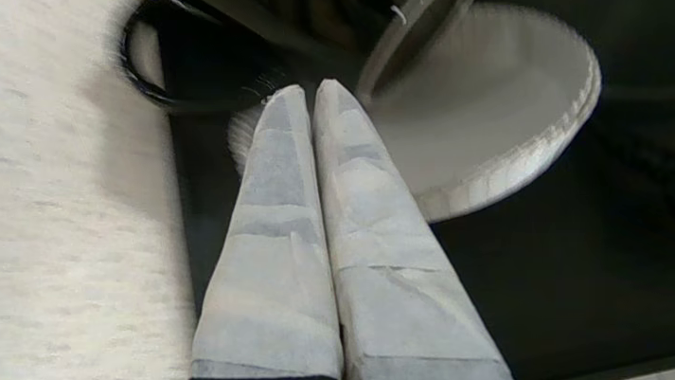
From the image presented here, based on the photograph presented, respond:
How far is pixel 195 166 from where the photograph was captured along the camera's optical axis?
212 mm

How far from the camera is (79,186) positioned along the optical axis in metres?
0.215

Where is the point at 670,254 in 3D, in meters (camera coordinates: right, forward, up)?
(0.112, 0.229, -0.021)

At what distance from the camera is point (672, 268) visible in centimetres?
22.7

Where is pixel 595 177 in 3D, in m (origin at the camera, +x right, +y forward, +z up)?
(0.092, 0.236, 0.005)

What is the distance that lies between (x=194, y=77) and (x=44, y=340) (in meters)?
0.103

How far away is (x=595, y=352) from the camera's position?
0.211m

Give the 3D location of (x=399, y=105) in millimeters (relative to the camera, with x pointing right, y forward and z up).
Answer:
(18, 187, 26)

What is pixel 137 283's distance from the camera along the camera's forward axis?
0.204 meters

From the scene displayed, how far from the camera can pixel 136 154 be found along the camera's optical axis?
221mm

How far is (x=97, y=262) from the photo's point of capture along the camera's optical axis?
8.07 inches

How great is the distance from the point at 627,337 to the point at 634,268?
0.080 feet

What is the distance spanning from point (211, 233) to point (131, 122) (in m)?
0.058

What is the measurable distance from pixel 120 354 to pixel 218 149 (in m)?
0.076

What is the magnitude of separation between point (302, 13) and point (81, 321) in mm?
123

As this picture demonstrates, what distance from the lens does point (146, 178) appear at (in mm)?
217

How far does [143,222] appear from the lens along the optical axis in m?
0.212

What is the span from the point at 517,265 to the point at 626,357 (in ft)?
0.137
